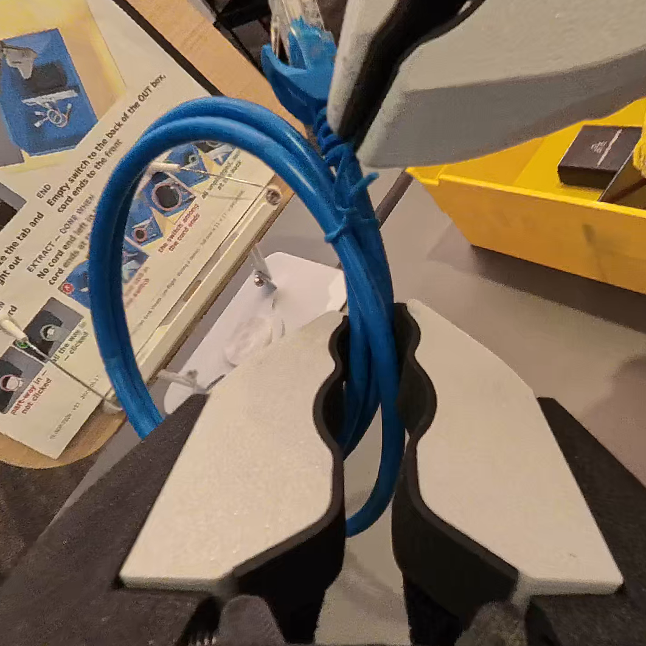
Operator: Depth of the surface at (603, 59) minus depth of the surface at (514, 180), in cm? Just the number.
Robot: -38.2
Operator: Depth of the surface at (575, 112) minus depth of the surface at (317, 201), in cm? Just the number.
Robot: -4.3
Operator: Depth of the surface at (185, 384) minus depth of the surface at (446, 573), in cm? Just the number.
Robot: 45.7
